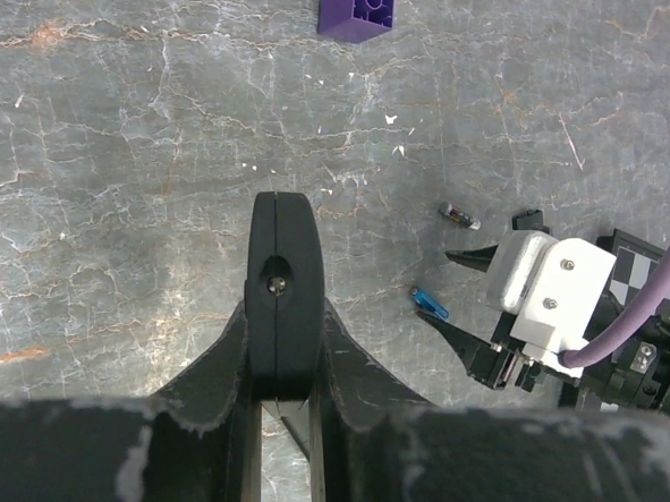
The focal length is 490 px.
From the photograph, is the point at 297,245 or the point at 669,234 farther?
the point at 669,234

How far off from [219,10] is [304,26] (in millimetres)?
60

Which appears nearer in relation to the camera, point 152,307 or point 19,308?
point 19,308

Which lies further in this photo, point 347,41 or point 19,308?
point 347,41

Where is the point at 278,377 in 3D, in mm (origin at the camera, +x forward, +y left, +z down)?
(90, 11, 23)

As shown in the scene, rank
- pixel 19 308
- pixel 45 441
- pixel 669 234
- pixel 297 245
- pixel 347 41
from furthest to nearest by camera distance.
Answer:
pixel 669 234 > pixel 347 41 > pixel 19 308 > pixel 297 245 > pixel 45 441

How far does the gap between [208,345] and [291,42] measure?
0.204 meters

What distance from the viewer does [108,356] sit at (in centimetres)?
27.5

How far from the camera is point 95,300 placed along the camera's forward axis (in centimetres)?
26.7

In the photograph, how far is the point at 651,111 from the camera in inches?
22.75

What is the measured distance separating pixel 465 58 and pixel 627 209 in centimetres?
29.7

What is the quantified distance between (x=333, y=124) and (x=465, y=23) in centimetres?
15.5

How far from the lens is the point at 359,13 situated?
30.4 centimetres

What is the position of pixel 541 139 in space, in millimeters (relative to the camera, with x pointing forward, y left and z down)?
(473, -191, -104)

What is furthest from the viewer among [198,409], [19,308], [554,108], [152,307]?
[554,108]

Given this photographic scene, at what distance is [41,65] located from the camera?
9.39 inches

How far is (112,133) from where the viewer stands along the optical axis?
262 mm

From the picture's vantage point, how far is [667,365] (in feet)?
0.914

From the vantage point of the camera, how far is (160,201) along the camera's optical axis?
28.1cm

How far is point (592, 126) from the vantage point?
51.7cm

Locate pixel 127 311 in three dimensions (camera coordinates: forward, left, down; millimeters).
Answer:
(278, 122, 35)

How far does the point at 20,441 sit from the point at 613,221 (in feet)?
2.040

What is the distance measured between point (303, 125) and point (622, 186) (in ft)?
1.348
